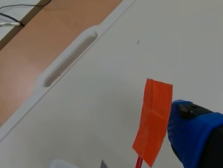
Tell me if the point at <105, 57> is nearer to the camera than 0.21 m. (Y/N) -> N
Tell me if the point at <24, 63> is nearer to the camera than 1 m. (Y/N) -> Y
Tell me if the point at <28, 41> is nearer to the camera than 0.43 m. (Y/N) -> N
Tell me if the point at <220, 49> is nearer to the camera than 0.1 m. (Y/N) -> N
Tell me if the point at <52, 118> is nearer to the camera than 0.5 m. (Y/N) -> Y
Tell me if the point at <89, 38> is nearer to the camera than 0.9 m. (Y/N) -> Y
